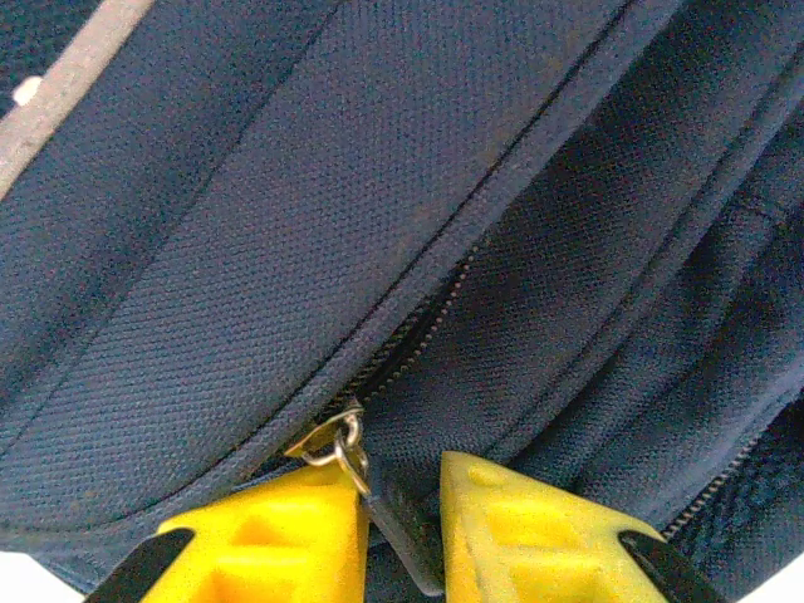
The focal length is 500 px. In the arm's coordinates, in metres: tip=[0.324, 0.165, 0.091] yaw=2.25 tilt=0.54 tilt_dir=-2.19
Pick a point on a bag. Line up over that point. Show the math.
Bag: at (244, 288)
Spot straight below the gripper: (407, 476)
Error right in the picture: about -0.018 m
Error up in the picture: about 0.034 m
Picture right, in the arm's axes = (cos(yaw), sin(yaw)) = (cos(2.25), sin(2.25)) = (-0.628, 0.778)
Picture up, in the arm's axes = (-sin(yaw), cos(yaw)) = (-0.778, -0.628)
Move = error right * picture right + error up * picture up = -0.018 * (-0.628, 0.778) + 0.034 * (-0.778, -0.628) = (-0.015, -0.035) m
Goal = tip + move = (0.324, 0.165) + (-0.015, -0.035) = (0.309, 0.130) m
Distance to move = sqrt((-0.015)^2 + (-0.035)^2) = 0.038 m
Lined up already (within 0.02 m)? 0.038 >= 0.02, so no
